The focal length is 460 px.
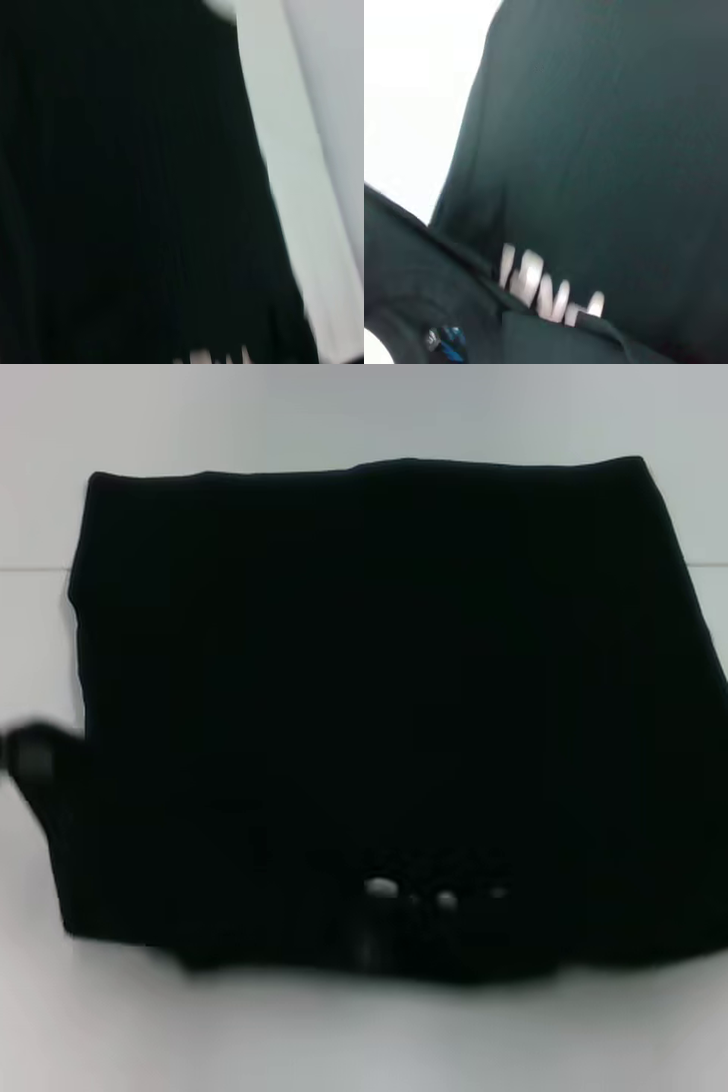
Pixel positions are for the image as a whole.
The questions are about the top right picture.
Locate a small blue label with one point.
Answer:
(447, 343)

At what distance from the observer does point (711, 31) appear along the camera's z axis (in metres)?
0.36

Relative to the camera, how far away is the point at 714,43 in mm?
357

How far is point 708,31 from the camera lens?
0.36m

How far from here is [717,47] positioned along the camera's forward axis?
1.165 feet
